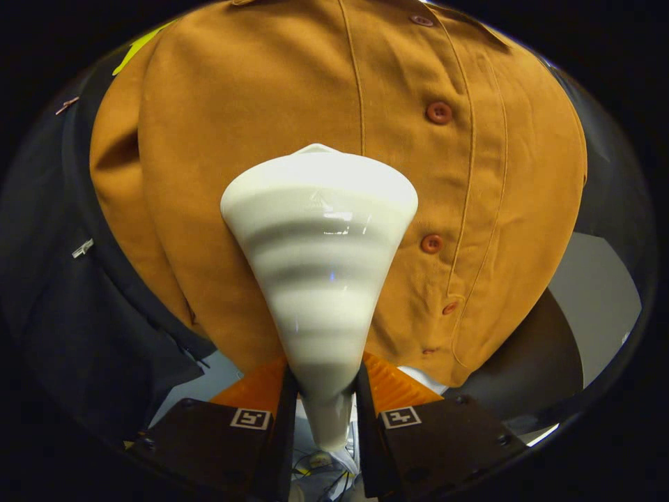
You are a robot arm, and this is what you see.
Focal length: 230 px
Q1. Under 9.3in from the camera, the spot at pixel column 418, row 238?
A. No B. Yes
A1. B.

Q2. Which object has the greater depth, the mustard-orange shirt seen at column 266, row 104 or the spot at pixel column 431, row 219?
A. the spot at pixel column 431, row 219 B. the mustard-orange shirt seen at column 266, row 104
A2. A.

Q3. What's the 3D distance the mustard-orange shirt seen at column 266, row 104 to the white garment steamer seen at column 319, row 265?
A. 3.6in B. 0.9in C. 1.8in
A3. A.

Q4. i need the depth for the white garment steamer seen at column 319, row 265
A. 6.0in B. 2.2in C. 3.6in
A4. C.

